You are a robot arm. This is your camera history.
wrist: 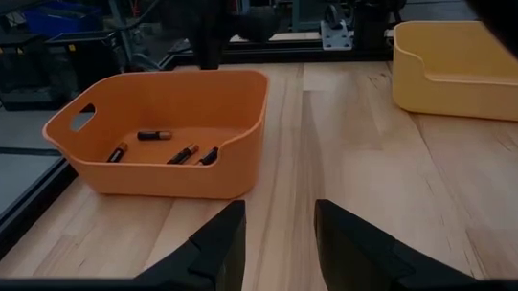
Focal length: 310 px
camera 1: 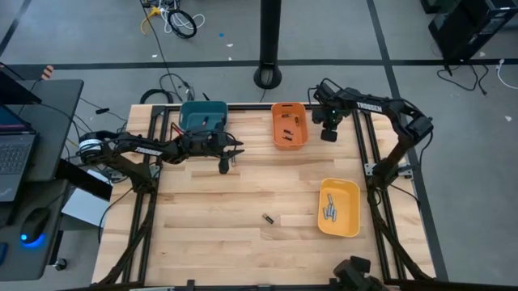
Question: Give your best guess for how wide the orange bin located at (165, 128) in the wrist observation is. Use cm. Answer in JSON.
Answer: {"estimate_cm": 20.5}

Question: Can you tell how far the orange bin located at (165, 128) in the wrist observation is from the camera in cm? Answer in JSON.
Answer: {"estimate_cm": 40.5}

